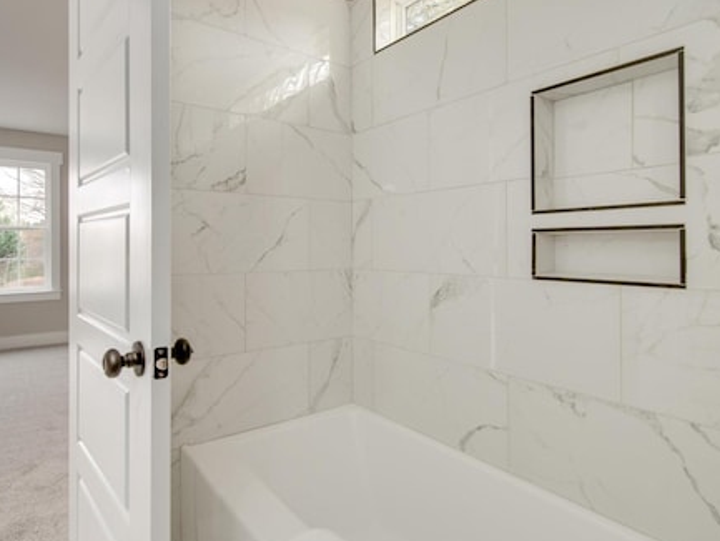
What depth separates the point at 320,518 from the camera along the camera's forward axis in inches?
71.4

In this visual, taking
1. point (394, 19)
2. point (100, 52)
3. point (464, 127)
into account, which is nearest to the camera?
point (100, 52)

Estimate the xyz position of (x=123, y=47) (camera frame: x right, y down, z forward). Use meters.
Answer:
(-0.55, -0.52, 0.97)

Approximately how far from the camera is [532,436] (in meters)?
1.55

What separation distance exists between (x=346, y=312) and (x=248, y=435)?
2.27 ft

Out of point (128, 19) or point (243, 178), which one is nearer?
point (128, 19)

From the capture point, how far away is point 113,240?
3.44 feet

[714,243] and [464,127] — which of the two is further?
[464,127]

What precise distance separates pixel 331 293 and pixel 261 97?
0.90m

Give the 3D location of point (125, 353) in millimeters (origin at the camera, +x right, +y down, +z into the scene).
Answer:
(-528, 186, 971)

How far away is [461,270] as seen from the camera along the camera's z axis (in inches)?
67.5

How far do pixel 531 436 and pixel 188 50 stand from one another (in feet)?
5.84

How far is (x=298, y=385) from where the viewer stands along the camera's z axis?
198 cm

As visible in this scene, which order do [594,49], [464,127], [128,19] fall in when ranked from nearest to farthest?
[128,19], [594,49], [464,127]

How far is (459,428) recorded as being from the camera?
1.76 m

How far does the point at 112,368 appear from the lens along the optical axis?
2.91 feet

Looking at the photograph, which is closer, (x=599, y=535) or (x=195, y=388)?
(x=599, y=535)

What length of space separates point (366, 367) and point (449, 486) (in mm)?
597

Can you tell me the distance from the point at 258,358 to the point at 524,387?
976 mm

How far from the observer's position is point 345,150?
82.5 inches

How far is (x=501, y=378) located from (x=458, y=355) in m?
0.18

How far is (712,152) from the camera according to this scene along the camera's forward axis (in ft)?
3.84

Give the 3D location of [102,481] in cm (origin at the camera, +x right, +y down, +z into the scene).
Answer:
(-68, 55, 115)
